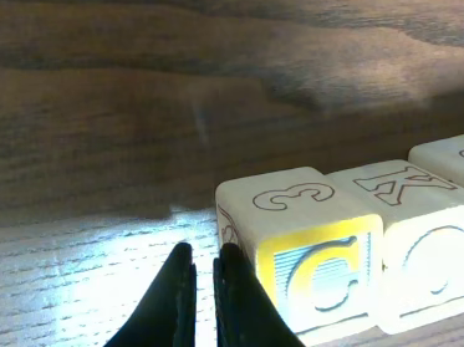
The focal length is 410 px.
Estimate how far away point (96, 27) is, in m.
0.092
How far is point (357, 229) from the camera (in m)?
0.085
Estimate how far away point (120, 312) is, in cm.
11.1
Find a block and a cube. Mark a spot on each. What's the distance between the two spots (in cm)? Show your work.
Block: at (438, 217), depth ≈ 9.0 cm
Cube: at (305, 233), depth ≈ 8.2 cm
Difference in the image plane ≈ 3.2 cm
Depth difference = 9.0 - 8.2 = 0.8 cm
Distance = √(difference in the image plane² + depth difference²) = √(3.2² + 0.8²) = 3.3 cm
